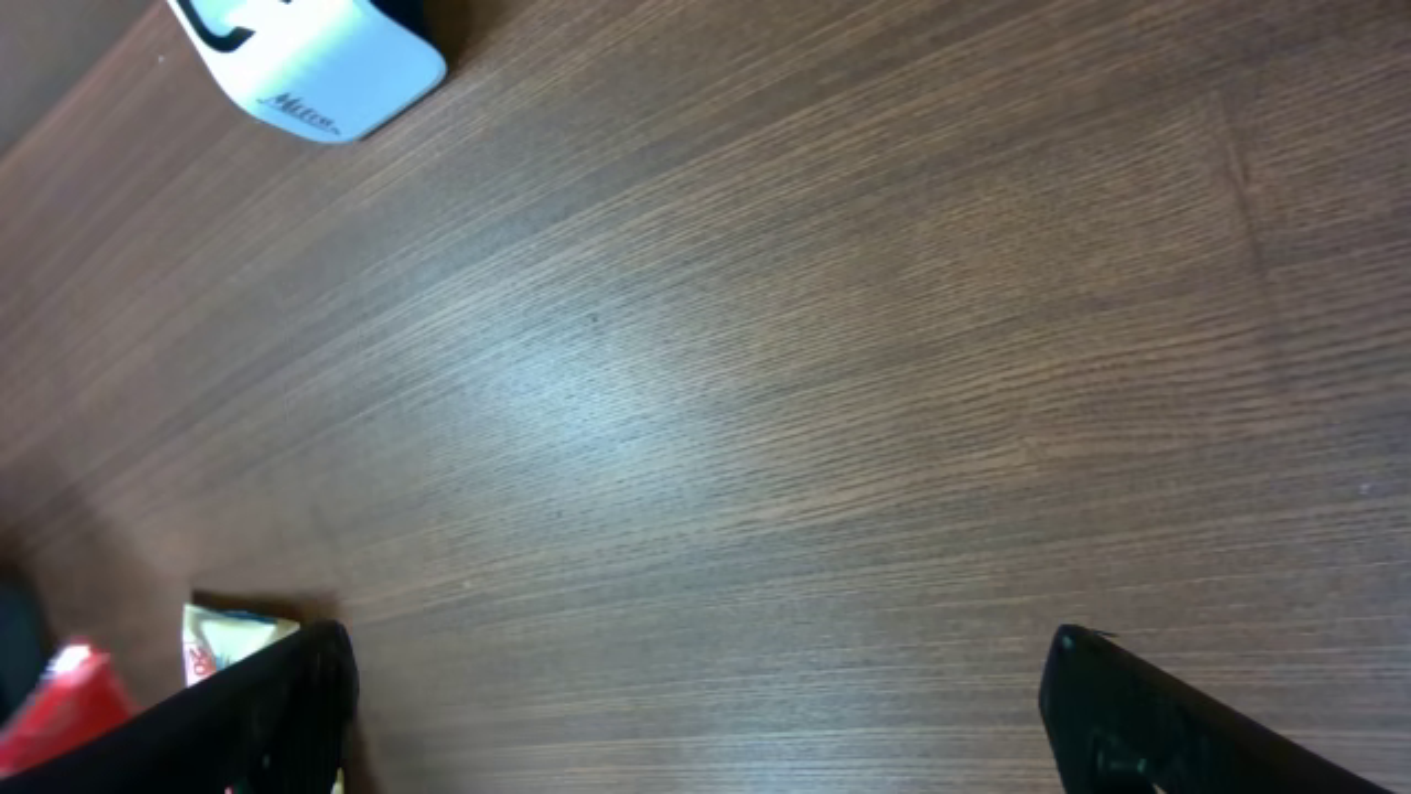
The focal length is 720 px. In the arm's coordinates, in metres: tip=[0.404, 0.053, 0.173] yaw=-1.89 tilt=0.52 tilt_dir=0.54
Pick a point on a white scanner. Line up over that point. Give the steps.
White scanner: pixel (325, 65)
Where the gripper would land: (901, 446)
Offset right in the picture: about -0.232 m
Offset up in the picture: about 0.153 m
Picture right, in the arm's axes = (cos(yaw), sin(yaw)) = (cos(-1.89), sin(-1.89)) = (-0.314, -0.949)
Picture up, in the arm's axes = (-sin(yaw), cos(yaw)) = (0.949, -0.314)
Move = offset right * picture right + offset up * picture up = -0.232 * (-0.314, -0.949) + 0.153 * (0.949, -0.314) = (0.218, 0.172) m
Target = tip + move = (0.404, 0.053) + (0.218, 0.172) = (0.622, 0.225) m
Length of the move = sqrt(0.218^2 + 0.172^2) = 0.278 m
Lined up before the move (within 0.02 m)? 0.278 >= 0.02, so no
